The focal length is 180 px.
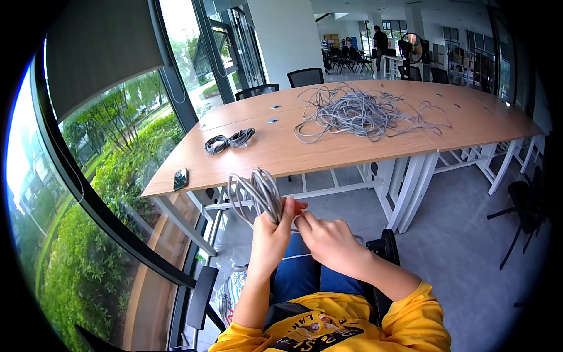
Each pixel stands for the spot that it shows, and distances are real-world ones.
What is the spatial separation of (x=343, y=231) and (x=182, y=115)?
60.55 inches

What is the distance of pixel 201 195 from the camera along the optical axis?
1.171 metres

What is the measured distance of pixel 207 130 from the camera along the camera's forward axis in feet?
3.780

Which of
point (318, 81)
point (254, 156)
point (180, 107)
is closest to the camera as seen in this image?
point (254, 156)

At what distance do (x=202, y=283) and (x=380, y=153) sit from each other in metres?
0.785

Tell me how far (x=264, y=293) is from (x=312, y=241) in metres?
0.117

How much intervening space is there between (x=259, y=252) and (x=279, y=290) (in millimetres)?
387

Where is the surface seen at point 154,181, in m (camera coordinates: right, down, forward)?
(-0.674, 0.025, 0.784)

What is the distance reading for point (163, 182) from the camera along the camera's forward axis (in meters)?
0.745

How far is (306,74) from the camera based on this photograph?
6.692ft

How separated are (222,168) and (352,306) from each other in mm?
693

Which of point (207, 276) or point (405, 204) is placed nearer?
point (207, 276)

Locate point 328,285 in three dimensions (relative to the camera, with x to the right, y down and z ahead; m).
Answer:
(0.152, 0.358, 0.501)

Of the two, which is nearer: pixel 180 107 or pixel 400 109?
pixel 400 109

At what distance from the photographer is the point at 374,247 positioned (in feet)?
1.603

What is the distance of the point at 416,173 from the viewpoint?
2.291 feet

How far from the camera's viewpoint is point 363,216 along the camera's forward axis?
4.413 feet

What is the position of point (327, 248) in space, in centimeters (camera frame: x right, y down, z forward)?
(6.3, 10.1, 23.5)

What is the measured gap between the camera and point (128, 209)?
1034 millimetres

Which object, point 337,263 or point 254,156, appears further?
point 254,156

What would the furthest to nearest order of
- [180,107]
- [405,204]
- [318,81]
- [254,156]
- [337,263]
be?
[318,81] > [180,107] > [405,204] > [254,156] > [337,263]

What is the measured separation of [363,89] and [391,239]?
1.114m

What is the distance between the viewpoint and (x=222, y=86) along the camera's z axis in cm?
221.1
